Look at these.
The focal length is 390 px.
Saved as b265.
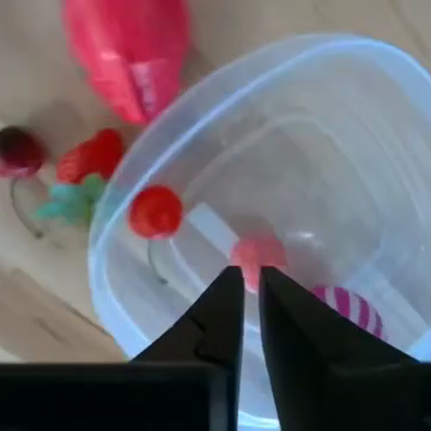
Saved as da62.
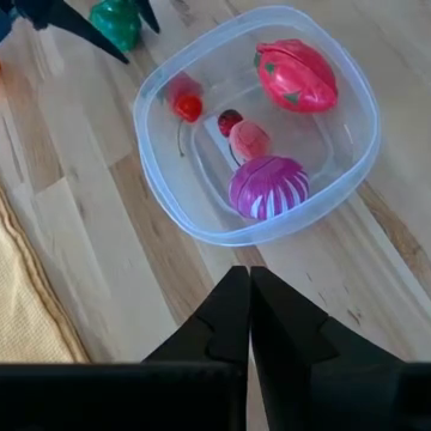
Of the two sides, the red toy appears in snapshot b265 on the left.
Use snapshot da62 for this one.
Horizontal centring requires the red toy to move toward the left.
